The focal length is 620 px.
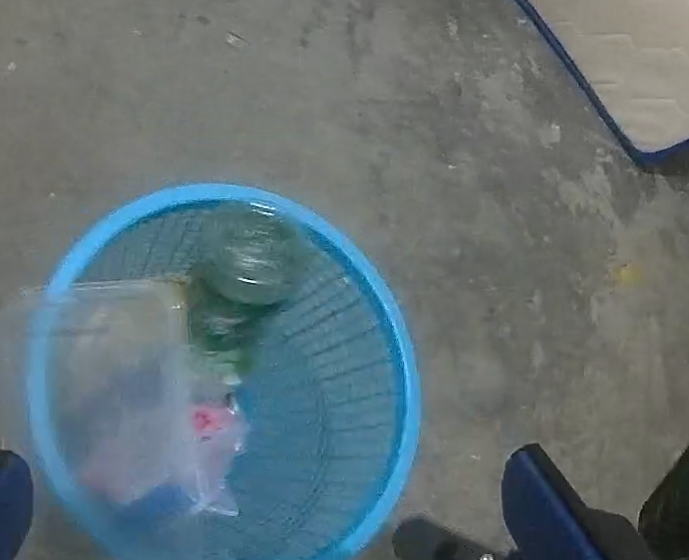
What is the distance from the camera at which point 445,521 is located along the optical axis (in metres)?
0.654

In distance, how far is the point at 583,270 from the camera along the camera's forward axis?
92.3 centimetres

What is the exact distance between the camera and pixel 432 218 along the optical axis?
2.558ft

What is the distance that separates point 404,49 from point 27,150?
56.1 centimetres

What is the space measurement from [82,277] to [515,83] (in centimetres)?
86.0

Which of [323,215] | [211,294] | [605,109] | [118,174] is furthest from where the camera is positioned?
[605,109]

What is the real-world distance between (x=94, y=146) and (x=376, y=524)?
0.455m

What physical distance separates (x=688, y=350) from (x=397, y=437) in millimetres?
911

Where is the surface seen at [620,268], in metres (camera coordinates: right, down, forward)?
(0.481, -0.021, 0.986)

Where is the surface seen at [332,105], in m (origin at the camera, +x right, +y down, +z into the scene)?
(-0.012, -0.222, 0.757)

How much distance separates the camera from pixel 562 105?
41.37 inches

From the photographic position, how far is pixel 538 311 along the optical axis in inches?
32.91

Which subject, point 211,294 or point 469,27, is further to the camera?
point 469,27

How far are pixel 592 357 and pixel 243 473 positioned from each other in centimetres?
59.8

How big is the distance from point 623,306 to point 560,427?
0.932ft

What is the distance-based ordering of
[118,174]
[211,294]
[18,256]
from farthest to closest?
[118,174] > [18,256] > [211,294]

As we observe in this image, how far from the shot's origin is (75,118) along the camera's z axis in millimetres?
576

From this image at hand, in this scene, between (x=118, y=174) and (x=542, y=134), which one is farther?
(x=542, y=134)

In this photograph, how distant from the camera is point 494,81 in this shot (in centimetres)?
95.5

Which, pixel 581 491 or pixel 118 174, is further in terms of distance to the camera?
pixel 581 491

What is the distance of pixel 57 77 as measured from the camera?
57.8 cm

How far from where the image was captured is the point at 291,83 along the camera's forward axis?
0.735 metres

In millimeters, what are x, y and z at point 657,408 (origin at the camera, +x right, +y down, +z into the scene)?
(544, 214, 939)
